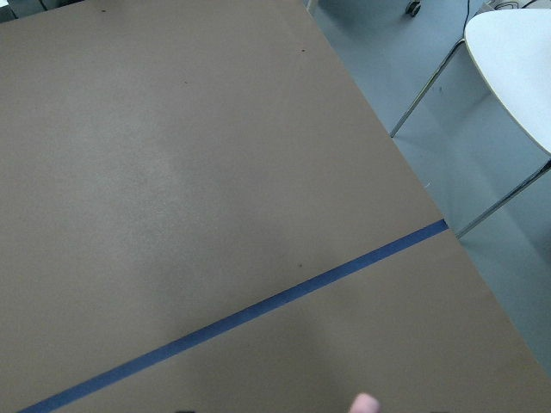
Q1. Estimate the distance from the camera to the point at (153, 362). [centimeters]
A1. 30.8

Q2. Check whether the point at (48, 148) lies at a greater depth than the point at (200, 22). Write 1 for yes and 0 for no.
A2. 0

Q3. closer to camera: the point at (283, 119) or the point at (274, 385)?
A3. point at (274, 385)

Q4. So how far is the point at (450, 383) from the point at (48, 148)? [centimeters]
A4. 41.0

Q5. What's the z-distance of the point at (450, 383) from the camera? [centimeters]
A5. 31.2

